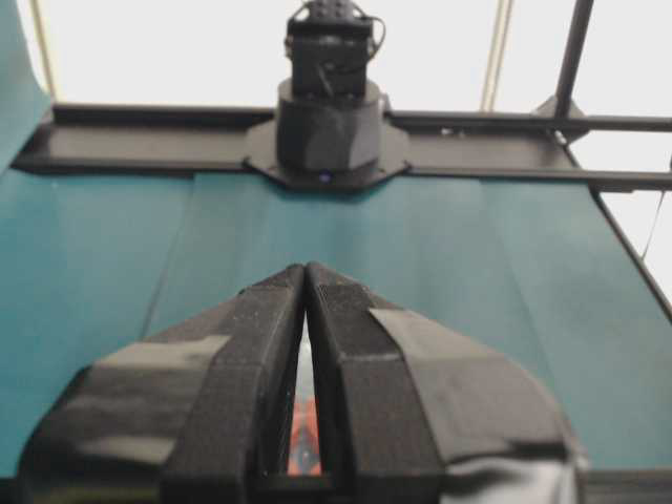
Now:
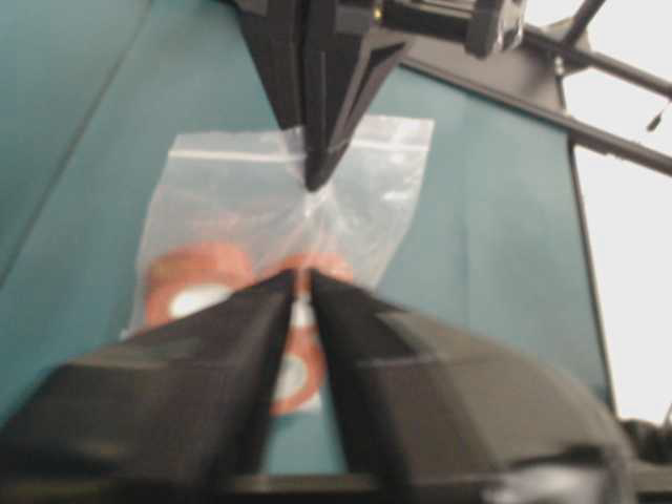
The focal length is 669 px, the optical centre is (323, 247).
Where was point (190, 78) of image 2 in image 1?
[233, 233]
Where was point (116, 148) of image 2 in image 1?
[182, 300]
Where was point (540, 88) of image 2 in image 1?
[549, 159]
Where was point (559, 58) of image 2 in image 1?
[557, 131]
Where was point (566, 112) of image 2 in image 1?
[579, 169]
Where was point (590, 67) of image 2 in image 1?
[591, 129]
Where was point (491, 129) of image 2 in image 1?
[513, 200]
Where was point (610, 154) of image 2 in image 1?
[636, 190]
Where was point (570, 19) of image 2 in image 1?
[554, 97]
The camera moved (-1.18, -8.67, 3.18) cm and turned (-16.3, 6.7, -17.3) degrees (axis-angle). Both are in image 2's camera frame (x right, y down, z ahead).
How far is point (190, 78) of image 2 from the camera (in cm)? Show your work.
Same point in image 1: (233, 233)
Lens distortion: small
With the camera's turn undone = (233, 233) rotated by (16.3, -6.7, 17.3) degrees = (184, -5)
Disparity in y = -5 - 78 = -83 px
Pixels from centre = -5 - 247 = -252 px
Depth = (focal length * move down - pixels from centre * move ahead) / disparity = (669 * (-8.67) - (-252) * 3.18) / (-83) = (-5800.23 - (-801.36)) / (-83) = -4998.87 / (-83) = 60.2 cm
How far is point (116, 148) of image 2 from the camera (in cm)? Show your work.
Same point in image 1: (182, 300)
Lens distortion: small
With the camera's turn undone = (182, 300) rotated by (16.3, -6.7, 17.3) degrees = (113, 49)
Disparity in y = 49 - 148 = -99 px
Pixels from centre = 49 - 247 = -198 px
Depth = (focal length * move down - pixels from centre * move ahead) / disparity = (669 * (-8.67) - (-198) * 3.18) / (-99) = (-5800.23 - (-629.64)) / (-99) = -5170.59 / (-99) = 52.2 cm
